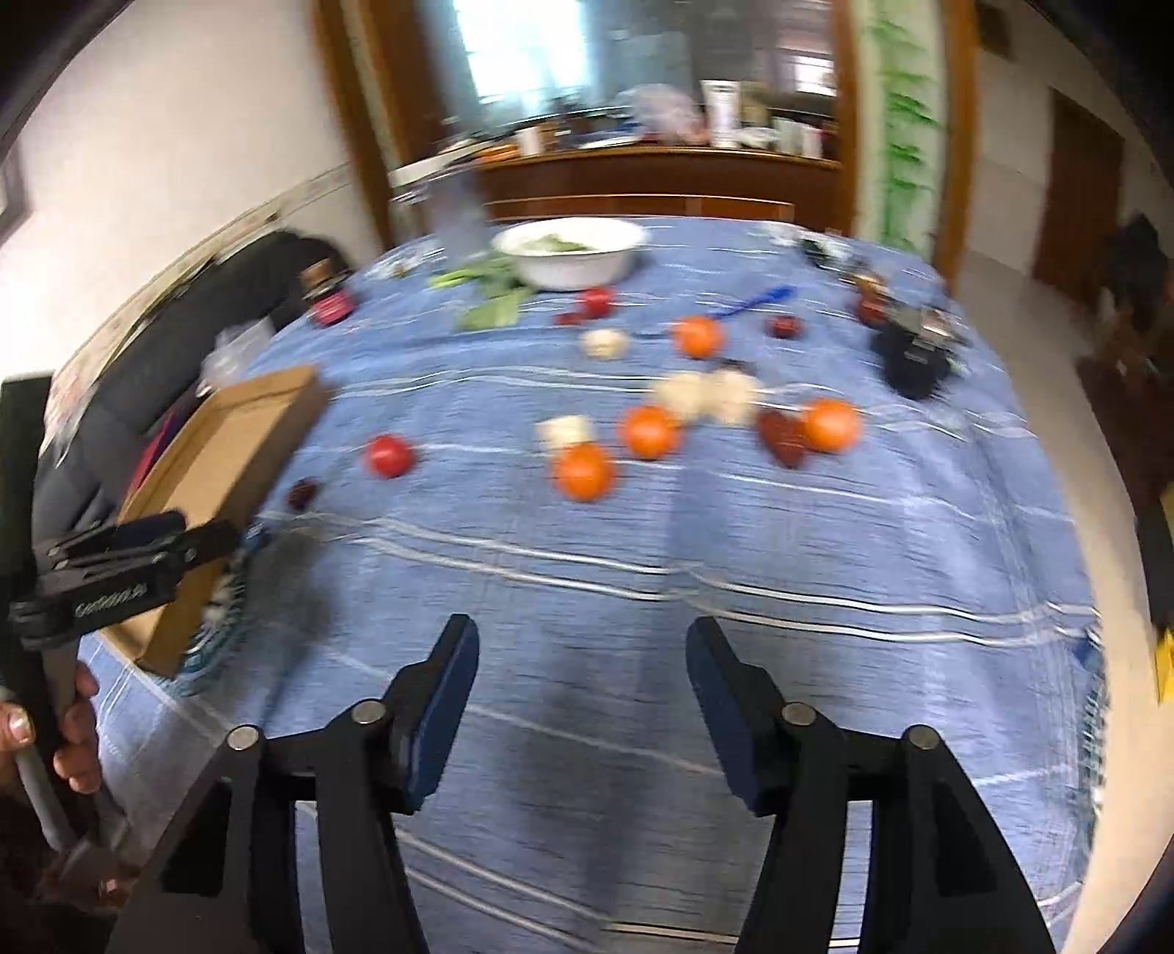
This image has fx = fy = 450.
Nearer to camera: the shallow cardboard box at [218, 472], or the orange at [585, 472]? orange
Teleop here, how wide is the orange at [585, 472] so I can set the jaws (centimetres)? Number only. 3
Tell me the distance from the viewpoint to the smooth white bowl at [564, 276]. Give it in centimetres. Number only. 39
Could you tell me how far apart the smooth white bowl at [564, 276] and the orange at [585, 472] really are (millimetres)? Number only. 259
